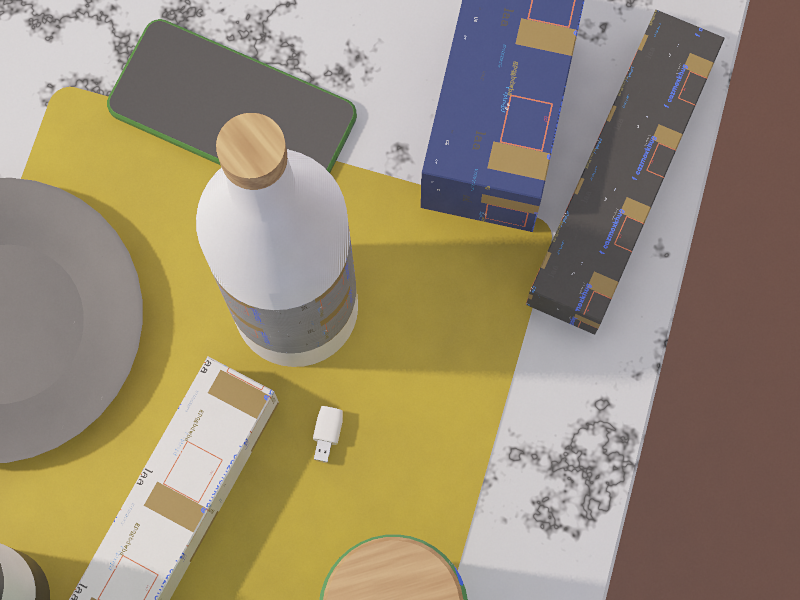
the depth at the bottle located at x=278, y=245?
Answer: The z-distance from the camera to the bottle located at x=278, y=245 is 31.4 in.
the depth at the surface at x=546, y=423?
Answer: The z-distance from the camera to the surface at x=546, y=423 is 39.3 in.
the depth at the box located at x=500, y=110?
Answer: The z-distance from the camera to the box located at x=500, y=110 is 38.2 in.
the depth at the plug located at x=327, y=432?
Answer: The z-distance from the camera to the plug located at x=327, y=432 is 38.7 in.
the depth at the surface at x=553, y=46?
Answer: The z-distance from the camera to the surface at x=553, y=46 is 38.5 in.
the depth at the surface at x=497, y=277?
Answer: The z-distance from the camera to the surface at x=497, y=277 is 40.1 in.
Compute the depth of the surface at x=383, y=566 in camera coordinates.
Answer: The distance from the camera to the surface at x=383, y=566 is 33.0 in.
